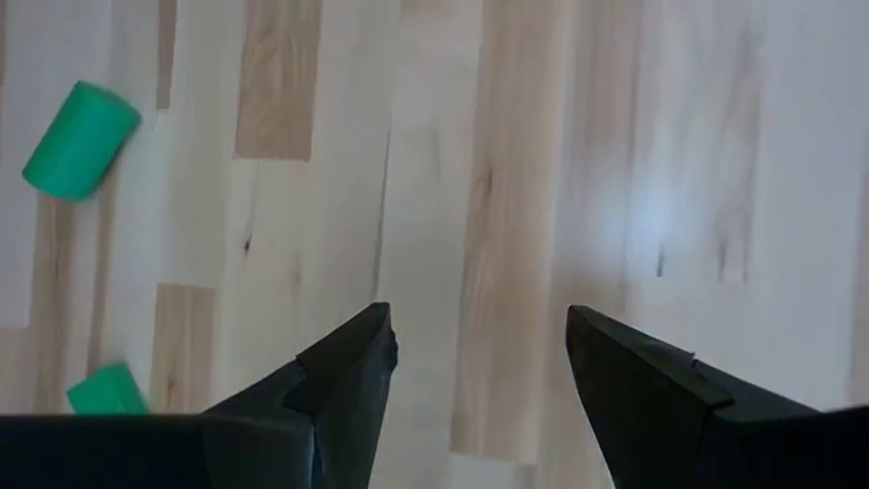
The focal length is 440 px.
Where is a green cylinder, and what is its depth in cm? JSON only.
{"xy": [91, 128], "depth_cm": 23.5}
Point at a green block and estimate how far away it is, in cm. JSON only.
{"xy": [106, 394], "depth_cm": 24.3}
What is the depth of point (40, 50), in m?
0.269
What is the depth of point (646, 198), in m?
0.208
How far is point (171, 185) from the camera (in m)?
0.252
